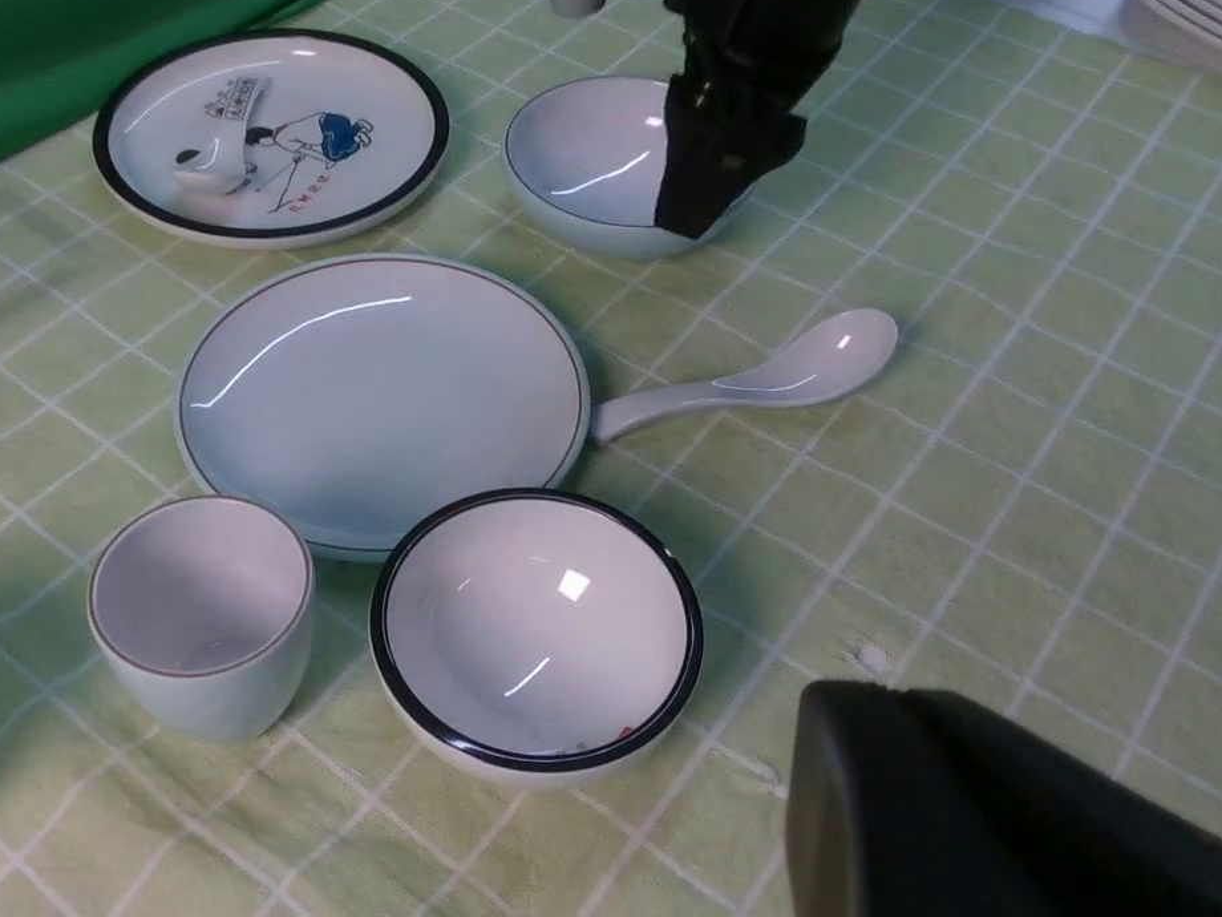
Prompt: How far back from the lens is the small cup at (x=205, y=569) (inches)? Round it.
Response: Roughly 17 in from the viewpoint.

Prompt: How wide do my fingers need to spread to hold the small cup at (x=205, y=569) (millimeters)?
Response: That'd be about 72 mm.

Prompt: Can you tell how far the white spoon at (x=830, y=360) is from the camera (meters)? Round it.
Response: That's 0.53 m.

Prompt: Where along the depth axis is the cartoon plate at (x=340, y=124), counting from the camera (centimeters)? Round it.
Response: Its depth is about 67 cm.

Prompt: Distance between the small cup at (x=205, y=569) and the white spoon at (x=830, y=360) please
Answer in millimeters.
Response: roughly 288 mm

